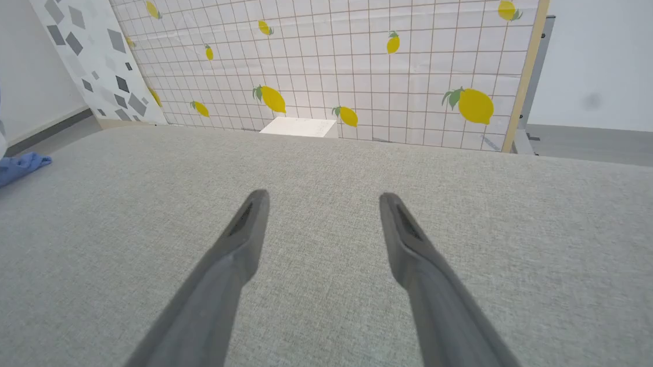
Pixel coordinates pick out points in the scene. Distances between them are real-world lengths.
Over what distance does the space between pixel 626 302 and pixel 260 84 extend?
94.2 centimetres

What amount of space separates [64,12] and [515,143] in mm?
1697

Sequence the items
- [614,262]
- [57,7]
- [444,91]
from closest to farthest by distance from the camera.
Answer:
[614,262] < [444,91] < [57,7]

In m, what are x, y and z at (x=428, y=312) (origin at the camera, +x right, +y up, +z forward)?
(0.024, -0.031, 0.070)

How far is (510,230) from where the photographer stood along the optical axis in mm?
200

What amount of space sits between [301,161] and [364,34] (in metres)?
0.553

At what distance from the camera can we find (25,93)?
55.59 inches

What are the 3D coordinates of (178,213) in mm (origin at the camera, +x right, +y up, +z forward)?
(-131, -27, 250)

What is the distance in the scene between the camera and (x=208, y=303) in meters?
0.066

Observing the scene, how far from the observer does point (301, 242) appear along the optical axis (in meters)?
0.208

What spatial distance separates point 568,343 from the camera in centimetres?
14.0

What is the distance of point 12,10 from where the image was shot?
4.174ft

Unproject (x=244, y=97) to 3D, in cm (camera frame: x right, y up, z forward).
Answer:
(-28.7, 29.9, 98.3)

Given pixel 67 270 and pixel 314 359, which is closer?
pixel 314 359

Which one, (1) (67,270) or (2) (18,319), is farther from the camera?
(1) (67,270)

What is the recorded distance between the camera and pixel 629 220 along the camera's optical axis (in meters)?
0.199

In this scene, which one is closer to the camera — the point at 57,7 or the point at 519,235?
the point at 519,235

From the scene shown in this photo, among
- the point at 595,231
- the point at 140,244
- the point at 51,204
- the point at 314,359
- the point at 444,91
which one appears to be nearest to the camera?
the point at 314,359

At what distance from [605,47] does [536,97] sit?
0.595 ft

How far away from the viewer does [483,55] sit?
25.61 inches

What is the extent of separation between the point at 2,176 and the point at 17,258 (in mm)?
219

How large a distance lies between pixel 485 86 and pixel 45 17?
5.557 feet

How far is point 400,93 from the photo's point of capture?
774mm
